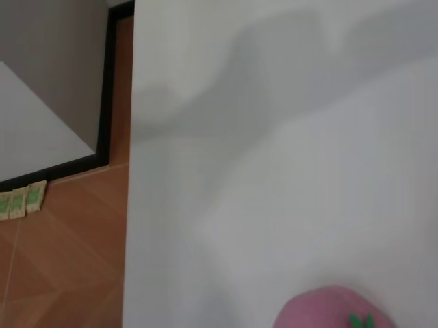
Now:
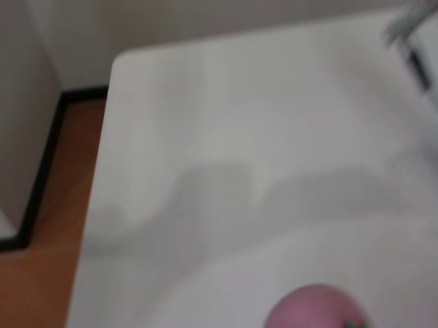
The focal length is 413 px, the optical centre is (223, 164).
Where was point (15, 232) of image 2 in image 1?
[93, 153]
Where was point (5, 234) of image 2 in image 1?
[85, 154]
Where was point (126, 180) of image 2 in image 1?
[167, 54]
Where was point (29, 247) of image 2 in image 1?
[109, 164]
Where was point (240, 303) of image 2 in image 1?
[318, 167]
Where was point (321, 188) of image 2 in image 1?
[413, 16]
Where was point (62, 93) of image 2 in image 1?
[110, 9]
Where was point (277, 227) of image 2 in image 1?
[357, 74]
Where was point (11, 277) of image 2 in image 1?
[98, 194]
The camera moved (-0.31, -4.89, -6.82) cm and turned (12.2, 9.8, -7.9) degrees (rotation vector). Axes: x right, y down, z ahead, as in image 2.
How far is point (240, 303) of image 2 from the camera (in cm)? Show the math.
Same point in image 1: (318, 167)
Lens distortion: small
Without the rotation = (318, 167) rotated by (-12.2, -9.8, 7.9) degrees = (240, 264)
Parallax in y = 264 - 303 = -39 px
Pixels from centre = 264 - 164 = 100 px
Depth = (focal length * move down - pixels from centre * move ahead) / parallax = (413 * (-4.89) - 100 * (-6.82)) / (-39) = (-2019.57 - (-682)) / (-39) = -1337.57 / (-39) = 34.3 cm
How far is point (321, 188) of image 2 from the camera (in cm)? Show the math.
Same point in image 1: (413, 16)
Lens distortion: small
Without the rotation = (413, 16) rotated by (-12.2, -9.8, 7.9) degrees = (337, 135)
Parallax in y = 135 - 188 = -53 px
Pixels from centre = 135 - 164 = -29 px
Depth = (focal length * move down - pixels from centre * move ahead) / parallax = (413 * (-4.89) - (-29) * (-6.82)) / (-53) = (-2019.57 - 197.78) / (-53) = -2217.35 / (-53) = 41.8 cm
